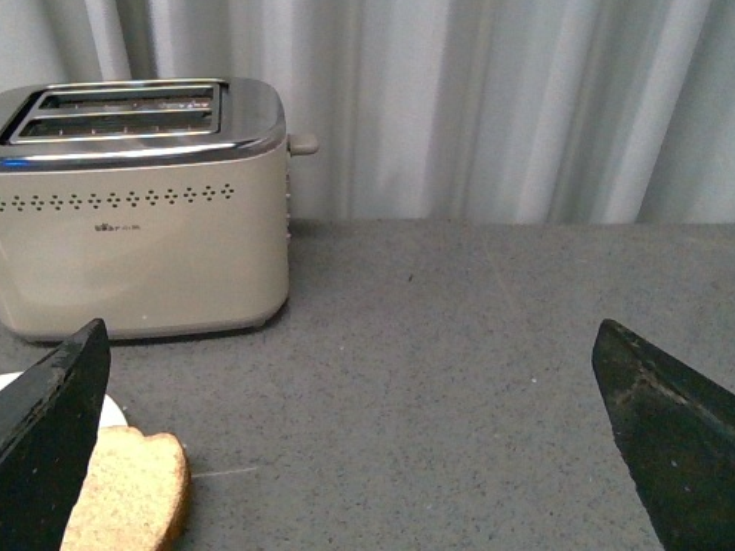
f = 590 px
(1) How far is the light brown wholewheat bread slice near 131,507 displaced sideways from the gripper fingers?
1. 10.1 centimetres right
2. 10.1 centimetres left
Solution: 2
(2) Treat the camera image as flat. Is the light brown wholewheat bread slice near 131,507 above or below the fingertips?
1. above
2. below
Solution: 2
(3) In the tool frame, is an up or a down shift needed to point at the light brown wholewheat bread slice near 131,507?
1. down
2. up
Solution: 1
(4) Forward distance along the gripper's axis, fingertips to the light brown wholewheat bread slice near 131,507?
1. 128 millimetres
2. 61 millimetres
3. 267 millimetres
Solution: 1
